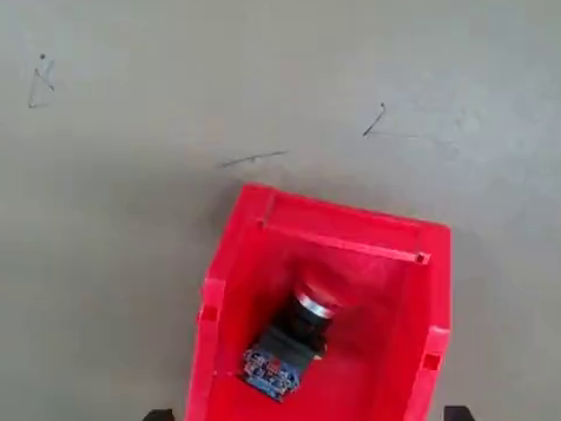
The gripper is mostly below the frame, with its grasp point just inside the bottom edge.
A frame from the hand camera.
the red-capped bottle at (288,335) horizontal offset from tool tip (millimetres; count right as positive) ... -20
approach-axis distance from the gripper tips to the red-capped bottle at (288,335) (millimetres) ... 104
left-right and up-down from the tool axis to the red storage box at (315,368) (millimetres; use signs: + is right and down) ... -7, 34
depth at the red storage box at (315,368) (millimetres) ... 285
